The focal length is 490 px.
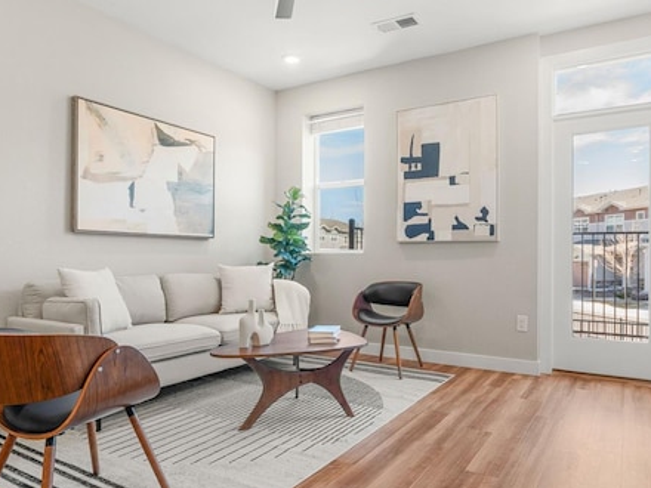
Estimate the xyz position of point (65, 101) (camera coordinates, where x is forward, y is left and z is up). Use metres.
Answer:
(3.68, 1.90, 1.04)

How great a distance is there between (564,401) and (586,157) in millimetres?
2041

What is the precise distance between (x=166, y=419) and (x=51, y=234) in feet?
5.35

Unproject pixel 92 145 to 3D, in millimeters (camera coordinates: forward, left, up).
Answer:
(3797, 1766, 744)

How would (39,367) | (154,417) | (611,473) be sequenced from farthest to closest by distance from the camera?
(154,417), (611,473), (39,367)

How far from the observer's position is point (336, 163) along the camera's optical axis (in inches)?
216

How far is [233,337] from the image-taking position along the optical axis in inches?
149

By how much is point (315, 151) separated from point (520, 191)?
238 cm

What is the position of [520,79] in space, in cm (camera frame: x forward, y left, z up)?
(424, -169, 143)

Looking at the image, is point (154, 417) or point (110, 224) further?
point (110, 224)

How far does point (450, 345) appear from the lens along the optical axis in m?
4.49

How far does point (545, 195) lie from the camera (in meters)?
4.14

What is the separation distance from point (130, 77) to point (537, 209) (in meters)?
3.58

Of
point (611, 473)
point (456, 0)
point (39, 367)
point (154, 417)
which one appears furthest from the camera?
point (456, 0)

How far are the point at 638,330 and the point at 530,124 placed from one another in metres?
1.89

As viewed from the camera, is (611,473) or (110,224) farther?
(110,224)

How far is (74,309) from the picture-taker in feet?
9.65

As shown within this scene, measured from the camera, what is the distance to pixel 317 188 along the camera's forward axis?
5.62 metres

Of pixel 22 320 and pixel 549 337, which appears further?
pixel 549 337

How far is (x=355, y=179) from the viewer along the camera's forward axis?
5312 millimetres

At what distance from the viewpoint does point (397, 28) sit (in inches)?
162

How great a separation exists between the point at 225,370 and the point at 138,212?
152 cm

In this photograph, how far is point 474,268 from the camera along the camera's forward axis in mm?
4386
